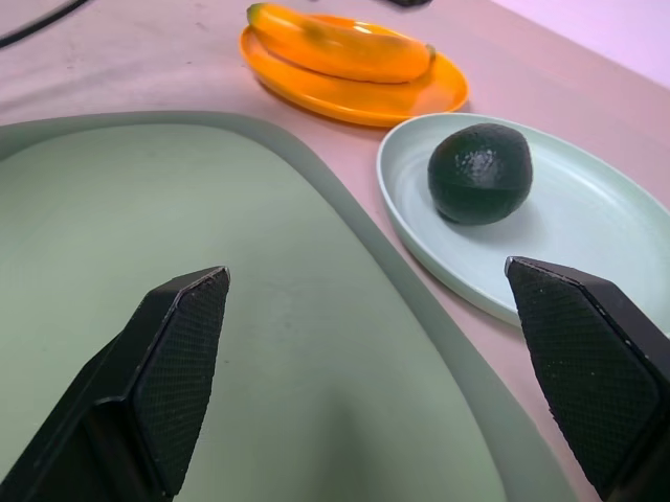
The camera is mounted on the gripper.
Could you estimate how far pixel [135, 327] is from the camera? Close to 2.7 in.
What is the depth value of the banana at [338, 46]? The camera is 13.2 in from the banana at [338, 46].
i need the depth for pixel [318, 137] Looks like 11.4 in.
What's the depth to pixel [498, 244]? Somewhere near 9.5 in.
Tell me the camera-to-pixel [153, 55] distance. Depth: 13.1 in.
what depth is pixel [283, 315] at Close to 7.1 in.
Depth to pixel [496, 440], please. About 6.3 in.
